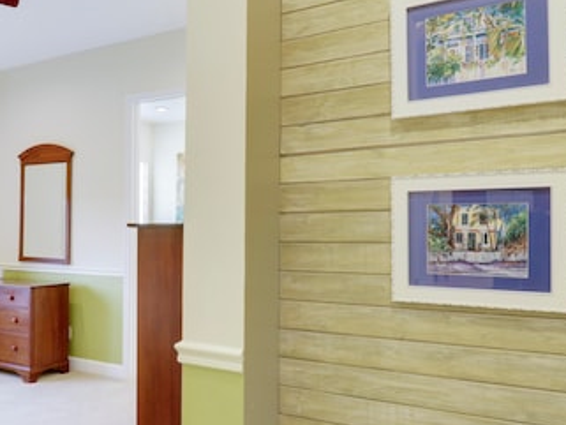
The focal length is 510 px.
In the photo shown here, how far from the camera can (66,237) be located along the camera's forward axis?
4.55 metres

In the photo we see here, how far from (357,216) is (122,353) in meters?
3.36

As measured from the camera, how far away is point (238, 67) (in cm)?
149

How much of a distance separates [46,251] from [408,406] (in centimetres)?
412

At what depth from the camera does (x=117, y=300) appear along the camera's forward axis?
4.30 metres

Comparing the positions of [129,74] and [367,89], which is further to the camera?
[129,74]

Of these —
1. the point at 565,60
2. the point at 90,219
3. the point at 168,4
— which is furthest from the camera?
the point at 90,219

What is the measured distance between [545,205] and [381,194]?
0.41 metres

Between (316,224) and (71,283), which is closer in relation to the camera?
(316,224)

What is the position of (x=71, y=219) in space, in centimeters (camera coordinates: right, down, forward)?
(-200, 7, 454)

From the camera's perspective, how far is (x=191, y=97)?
155cm

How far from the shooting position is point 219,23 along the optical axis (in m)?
1.52

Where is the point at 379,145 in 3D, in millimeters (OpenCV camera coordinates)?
(274, -194, 1567)

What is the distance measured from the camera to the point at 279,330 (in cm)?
165

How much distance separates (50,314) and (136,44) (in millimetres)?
2506

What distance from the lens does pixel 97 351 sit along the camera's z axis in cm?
436

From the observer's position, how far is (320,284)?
1.61 metres

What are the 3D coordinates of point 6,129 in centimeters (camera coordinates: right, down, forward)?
(-286, -86, 493)

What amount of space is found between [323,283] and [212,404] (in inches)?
19.9

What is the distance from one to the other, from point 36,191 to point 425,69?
14.0 feet

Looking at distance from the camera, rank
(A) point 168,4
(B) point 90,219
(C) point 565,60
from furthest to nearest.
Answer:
(B) point 90,219 → (A) point 168,4 → (C) point 565,60

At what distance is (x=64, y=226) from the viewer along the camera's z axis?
15.0ft
